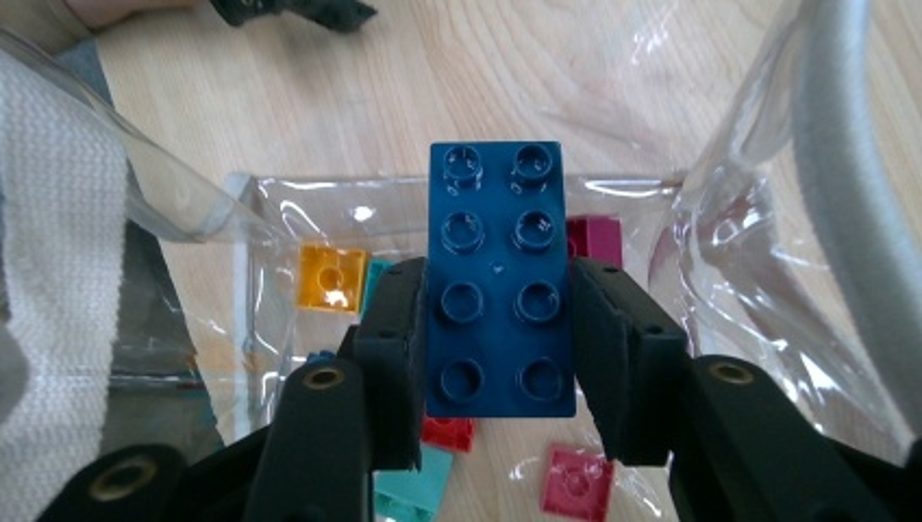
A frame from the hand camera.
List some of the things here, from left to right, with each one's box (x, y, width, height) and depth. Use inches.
- clear plastic bag: [0, 30, 283, 490]; 5.4 in
- orange toy brick: [298, 246, 72, 67]; 9.1 in
- teal toy brick: [361, 259, 33, 56]; 9.3 in
- teal toy brick: [374, 444, 78, 78]; 8.6 in
- red toy brick: [422, 415, 52, 37]; 9.0 in
- red toy brick: [541, 444, 72, 78]; 9.3 in
- magenta toy brick: [565, 215, 59, 53]; 8.9 in

